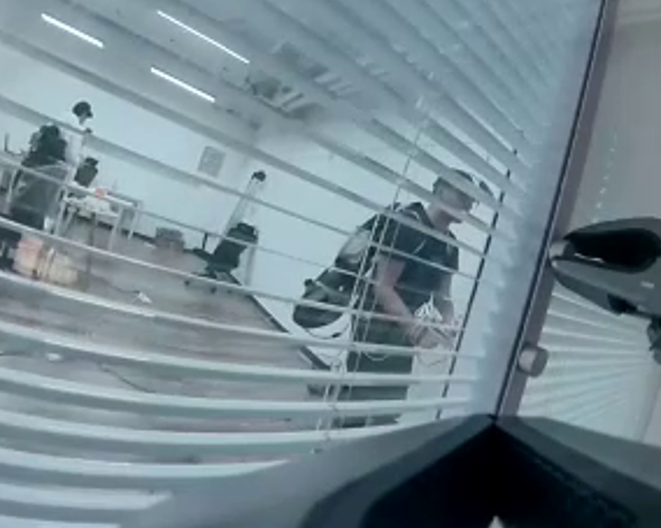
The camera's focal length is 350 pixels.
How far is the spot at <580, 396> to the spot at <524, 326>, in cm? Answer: 33.4
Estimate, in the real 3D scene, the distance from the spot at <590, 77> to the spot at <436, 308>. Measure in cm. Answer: 32.0
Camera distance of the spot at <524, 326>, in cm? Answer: 30.5
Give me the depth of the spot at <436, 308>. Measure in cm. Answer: 29.2
